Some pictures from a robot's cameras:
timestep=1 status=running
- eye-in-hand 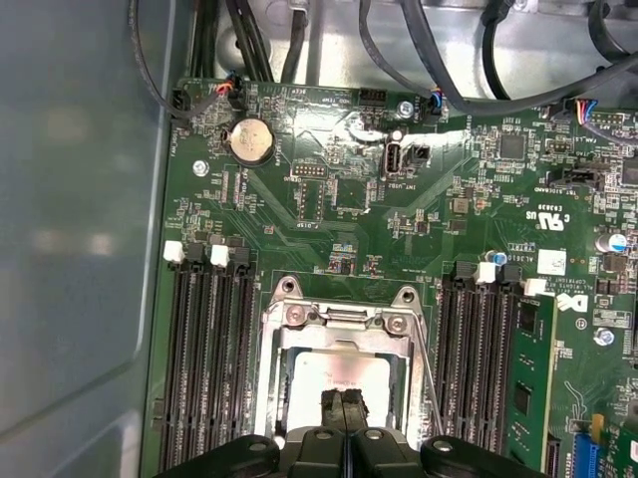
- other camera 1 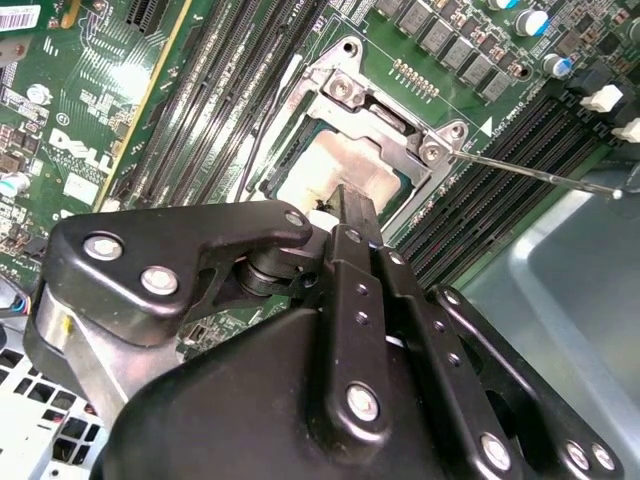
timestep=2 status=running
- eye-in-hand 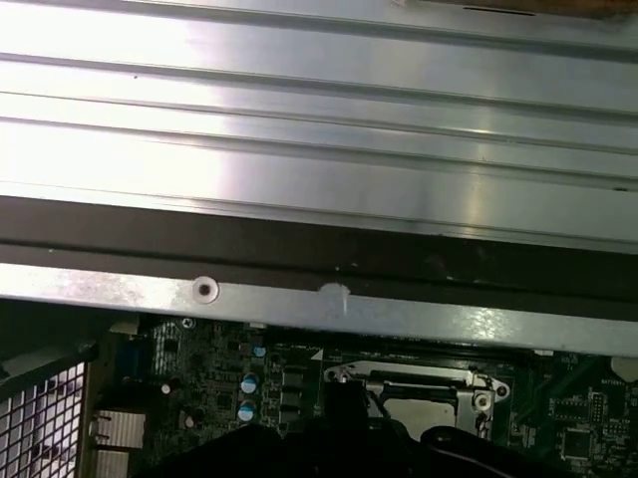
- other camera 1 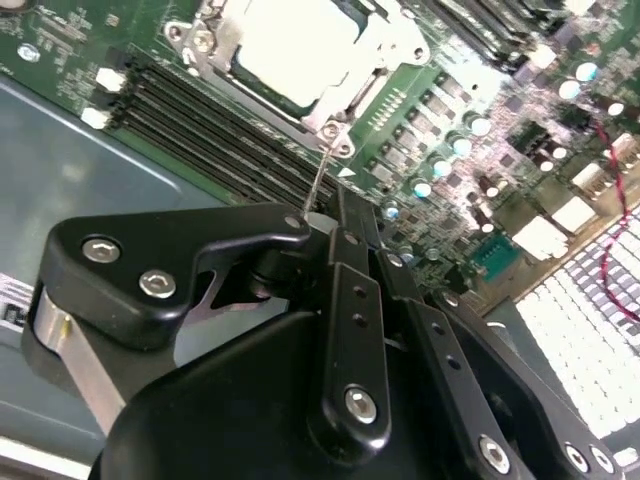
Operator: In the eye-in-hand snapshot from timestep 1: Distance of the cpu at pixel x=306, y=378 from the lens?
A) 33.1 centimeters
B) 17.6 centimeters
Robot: B
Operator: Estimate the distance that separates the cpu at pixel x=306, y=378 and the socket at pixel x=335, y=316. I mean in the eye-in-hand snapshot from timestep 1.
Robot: 3.1 centimeters
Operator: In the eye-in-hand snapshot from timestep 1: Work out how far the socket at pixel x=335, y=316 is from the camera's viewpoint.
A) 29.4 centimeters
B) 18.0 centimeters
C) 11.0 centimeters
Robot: B
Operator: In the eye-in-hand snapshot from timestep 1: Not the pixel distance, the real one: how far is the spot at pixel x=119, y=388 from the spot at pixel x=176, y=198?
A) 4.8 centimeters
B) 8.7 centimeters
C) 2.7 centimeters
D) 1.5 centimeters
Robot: B
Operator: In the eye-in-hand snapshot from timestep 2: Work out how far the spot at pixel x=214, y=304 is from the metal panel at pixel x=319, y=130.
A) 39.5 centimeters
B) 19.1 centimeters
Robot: B
